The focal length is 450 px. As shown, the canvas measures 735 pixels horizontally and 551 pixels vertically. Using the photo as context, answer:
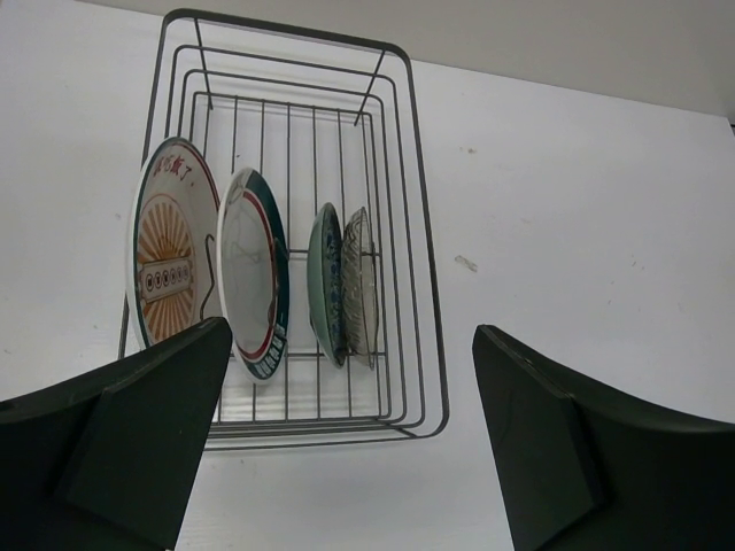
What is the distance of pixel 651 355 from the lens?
1.873 feet

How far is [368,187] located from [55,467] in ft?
1.635

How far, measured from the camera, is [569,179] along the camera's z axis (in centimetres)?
63.7

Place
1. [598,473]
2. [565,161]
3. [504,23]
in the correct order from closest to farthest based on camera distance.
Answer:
[598,473], [504,23], [565,161]

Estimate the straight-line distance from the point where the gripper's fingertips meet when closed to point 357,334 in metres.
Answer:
0.291

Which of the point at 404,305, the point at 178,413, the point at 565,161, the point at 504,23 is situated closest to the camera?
the point at 178,413

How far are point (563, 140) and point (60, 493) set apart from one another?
2.365ft

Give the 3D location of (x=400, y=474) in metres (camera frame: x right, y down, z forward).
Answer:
(0.032, 0.193, 0.445)

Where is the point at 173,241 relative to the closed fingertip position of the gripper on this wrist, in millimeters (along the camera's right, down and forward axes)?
(-149, -47, 211)

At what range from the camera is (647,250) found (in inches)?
24.78

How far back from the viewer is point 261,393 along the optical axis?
17.12 inches

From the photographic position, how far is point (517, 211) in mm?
594

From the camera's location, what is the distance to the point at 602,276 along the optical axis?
594 mm

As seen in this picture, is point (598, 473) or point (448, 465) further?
point (448, 465)

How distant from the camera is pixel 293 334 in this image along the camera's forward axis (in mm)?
462

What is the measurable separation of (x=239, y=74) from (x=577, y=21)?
444mm

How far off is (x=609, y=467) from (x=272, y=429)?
400 millimetres

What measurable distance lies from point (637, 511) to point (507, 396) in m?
0.051

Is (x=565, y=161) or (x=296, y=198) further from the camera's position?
(x=565, y=161)

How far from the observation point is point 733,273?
0.660 metres

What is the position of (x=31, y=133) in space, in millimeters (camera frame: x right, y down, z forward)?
(-349, -152, 464)

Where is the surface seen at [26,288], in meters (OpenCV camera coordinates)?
(-0.316, 0.009, 0.414)

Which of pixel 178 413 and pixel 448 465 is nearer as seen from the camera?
pixel 178 413

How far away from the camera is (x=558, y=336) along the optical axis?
543 mm

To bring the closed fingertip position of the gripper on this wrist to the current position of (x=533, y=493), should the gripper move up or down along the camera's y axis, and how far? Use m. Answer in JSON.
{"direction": "down", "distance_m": 0.029}

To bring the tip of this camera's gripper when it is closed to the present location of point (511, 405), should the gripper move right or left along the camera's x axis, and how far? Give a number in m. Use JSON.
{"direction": "right", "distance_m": 0.041}
